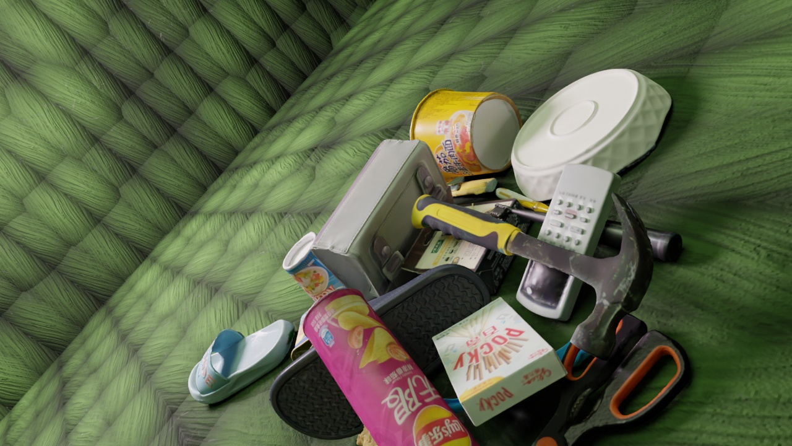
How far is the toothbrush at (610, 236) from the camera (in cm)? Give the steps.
Opposite edges: (508, 211), (682, 246)
Actual span across the line of sight ≈ 17.8 cm
Apparent span = √((682 − 508)² + (246 − 211)²) = 177 px
Focal length ≈ 570 px
Depth = focal length × actual span / apparent span = 570 × 17.8 / 177 = 57.3 cm
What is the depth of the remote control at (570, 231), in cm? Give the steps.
Opposite edges: (595, 167), (539, 315)
Actual span across the line of sight ≈ 15.1 cm
Apparent span = √((595 − 539)² + (315 − 167)²) = 158 px
Depth = focal length × actual span / apparent span = 570 × 15.1 / 158 = 54.5 cm
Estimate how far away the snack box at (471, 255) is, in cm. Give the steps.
Opposite edges: (403, 267), (531, 222)
Actual span across the line of sight ≈ 16.6 cm
Apparent span = √((531 − 403)² + (267 − 222)²) = 136 px
Depth = focal length × actual span / apparent span = 570 × 16.6 / 136 = 69.6 cm
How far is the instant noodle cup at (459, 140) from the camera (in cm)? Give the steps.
Opposite edges: (410, 126), (521, 126)
Actual span across the line of sight ≈ 16.0 cm
Apparent span = 521 − 410 = 111 px
Depth = focal length × actual span / apparent span = 570 × 16.0 / 111 = 82.2 cm
